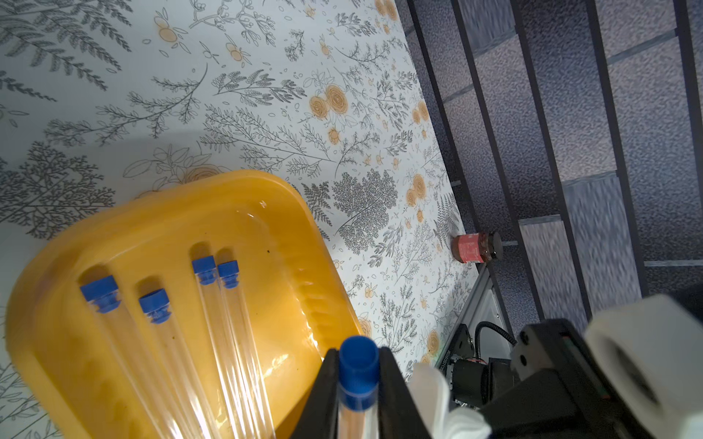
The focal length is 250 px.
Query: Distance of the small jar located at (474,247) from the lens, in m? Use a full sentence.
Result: From the lens, the small jar located at (474,247) is about 0.488 m away.
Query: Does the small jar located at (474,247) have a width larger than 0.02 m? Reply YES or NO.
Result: YES.
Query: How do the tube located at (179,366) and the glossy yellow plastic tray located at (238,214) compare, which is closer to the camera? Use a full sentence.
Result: Comparing the tube located at (179,366) and the glossy yellow plastic tray located at (238,214), the smaller distance from the camera belongs to the tube.
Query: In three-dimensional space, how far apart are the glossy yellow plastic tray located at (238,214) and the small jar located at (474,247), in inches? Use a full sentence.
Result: From the glossy yellow plastic tray located at (238,214) to the small jar located at (474,247) it is 17.1 in.
